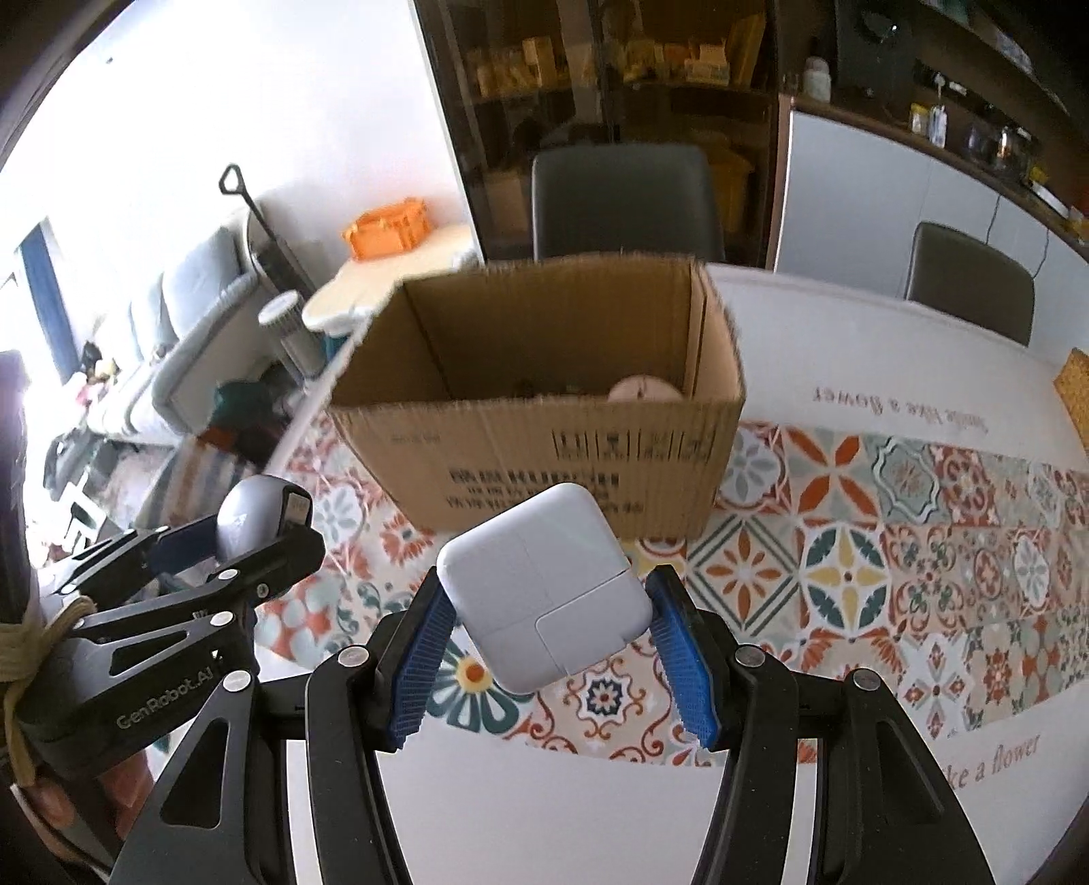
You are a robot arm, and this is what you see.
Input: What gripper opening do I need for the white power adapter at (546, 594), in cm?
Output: 4.1 centimetres.
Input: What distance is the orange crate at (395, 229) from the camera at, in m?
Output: 1.208 metres.
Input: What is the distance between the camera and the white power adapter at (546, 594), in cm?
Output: 9.3 centimetres.
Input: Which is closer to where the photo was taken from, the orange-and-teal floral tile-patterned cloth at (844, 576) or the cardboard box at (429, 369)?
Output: The orange-and-teal floral tile-patterned cloth.
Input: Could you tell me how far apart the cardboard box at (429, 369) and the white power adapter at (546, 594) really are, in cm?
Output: 30.8 centimetres.
